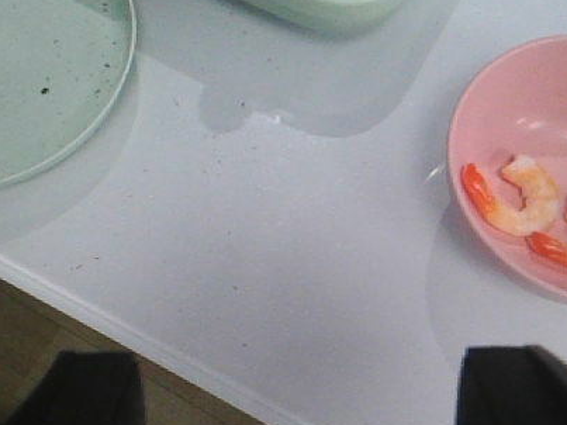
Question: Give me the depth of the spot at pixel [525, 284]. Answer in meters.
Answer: ~0.306 m

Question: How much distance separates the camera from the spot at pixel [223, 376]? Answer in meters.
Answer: ~0.337 m

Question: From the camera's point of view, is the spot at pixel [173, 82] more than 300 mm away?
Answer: yes

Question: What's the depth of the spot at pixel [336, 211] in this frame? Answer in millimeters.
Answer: ~369 mm

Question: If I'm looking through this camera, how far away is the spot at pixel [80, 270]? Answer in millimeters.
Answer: ~355 mm

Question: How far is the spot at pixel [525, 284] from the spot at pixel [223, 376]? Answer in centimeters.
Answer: ~14.7 cm

